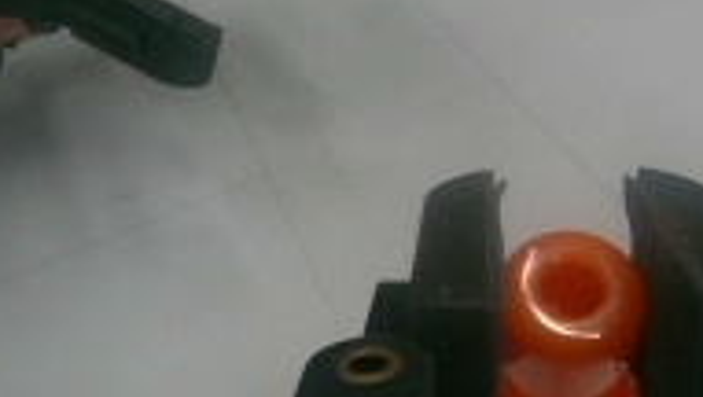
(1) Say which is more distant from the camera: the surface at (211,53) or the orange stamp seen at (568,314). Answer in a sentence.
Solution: The surface at (211,53), it's more distant.
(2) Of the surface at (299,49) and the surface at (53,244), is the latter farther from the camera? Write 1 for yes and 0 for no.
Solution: 0
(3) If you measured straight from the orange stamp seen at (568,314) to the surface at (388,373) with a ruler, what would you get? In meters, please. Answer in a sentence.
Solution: They're about 0.030 m apart.
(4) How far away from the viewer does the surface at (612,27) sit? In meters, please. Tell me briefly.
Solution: Roughly 0.308 m from the viewpoint.
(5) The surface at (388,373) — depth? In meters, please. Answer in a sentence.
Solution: I'd say 0.070 m.
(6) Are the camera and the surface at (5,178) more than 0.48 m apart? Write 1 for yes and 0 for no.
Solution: 0
